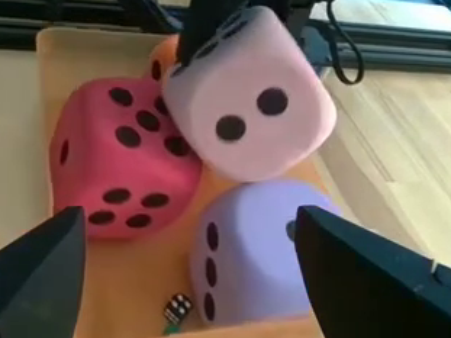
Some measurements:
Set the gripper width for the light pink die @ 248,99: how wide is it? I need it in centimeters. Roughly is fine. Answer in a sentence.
Side to side, the width of the light pink die @ 248,99 is about 8 centimeters.

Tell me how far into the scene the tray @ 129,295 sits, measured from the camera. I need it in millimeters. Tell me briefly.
The tray @ 129,295 appears at a camera distance of 302 millimeters.

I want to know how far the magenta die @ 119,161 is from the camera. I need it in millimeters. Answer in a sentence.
The camera sees the magenta die @ 119,161 at a depth of 262 millimeters.

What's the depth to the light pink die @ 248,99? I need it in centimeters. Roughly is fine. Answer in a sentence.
Seen from the camera, the light pink die @ 248,99 lies at a depth of 25 centimeters.

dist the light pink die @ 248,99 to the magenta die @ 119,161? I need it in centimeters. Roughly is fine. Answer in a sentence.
The actual distance between the light pink die @ 248,99 and the magenta die @ 119,161 is close to 8 centimeters.

